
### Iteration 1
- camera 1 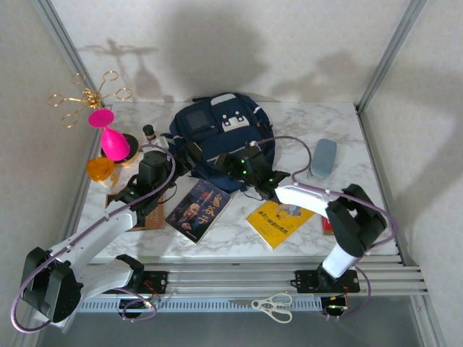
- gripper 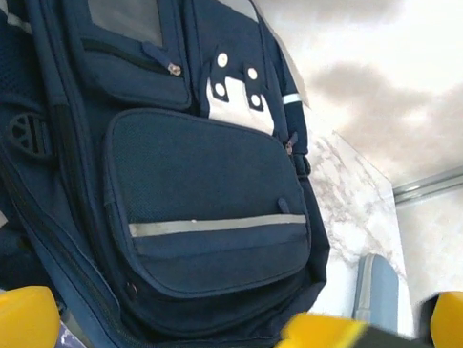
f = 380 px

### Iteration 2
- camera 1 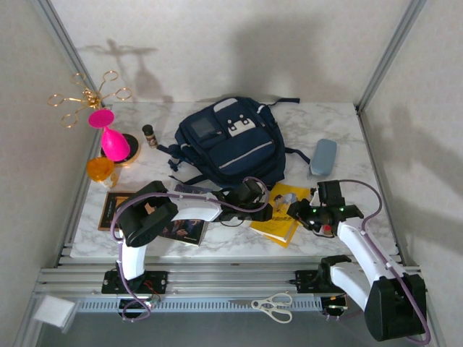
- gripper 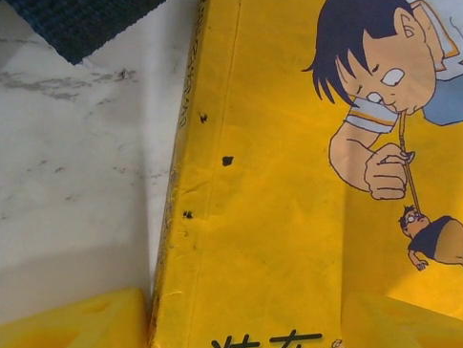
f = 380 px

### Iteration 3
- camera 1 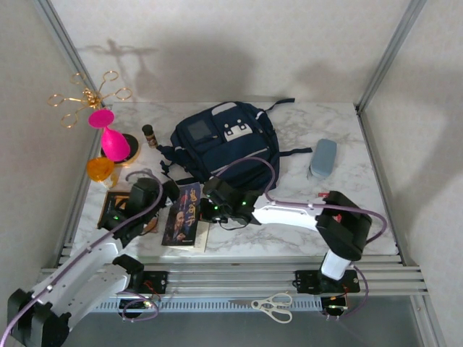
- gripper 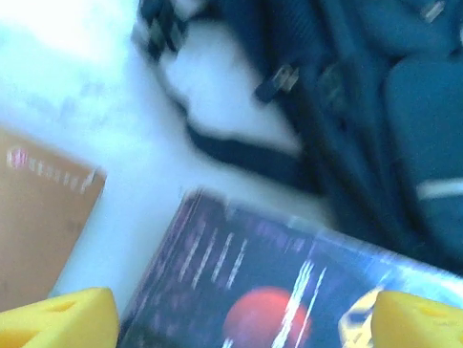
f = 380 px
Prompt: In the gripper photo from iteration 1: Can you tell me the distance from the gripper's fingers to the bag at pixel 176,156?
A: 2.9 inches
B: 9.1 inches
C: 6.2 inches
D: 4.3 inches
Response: B

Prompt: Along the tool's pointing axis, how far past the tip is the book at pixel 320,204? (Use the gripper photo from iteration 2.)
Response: 0.6 inches.

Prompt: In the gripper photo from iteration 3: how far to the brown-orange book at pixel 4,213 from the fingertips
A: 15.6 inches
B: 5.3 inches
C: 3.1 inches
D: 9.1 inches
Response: B

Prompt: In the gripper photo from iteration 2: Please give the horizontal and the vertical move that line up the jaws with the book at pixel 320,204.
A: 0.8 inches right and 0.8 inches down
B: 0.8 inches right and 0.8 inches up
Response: B

